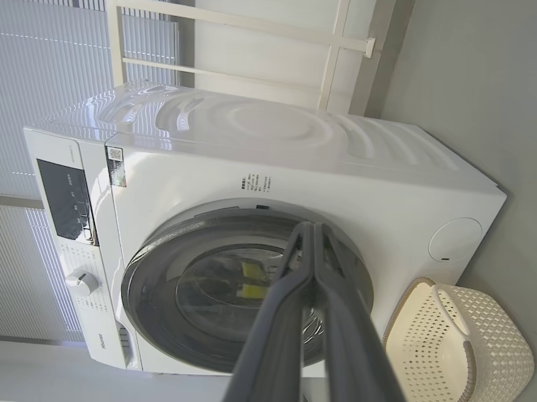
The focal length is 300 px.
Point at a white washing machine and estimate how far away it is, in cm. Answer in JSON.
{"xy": [186, 173], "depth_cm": 45.4}
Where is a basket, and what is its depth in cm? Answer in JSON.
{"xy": [487, 367], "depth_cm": 40.9}
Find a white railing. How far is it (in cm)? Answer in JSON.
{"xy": [332, 39], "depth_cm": 106.8}
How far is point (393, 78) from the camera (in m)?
1.08
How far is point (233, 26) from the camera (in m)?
1.08
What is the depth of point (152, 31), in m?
1.08
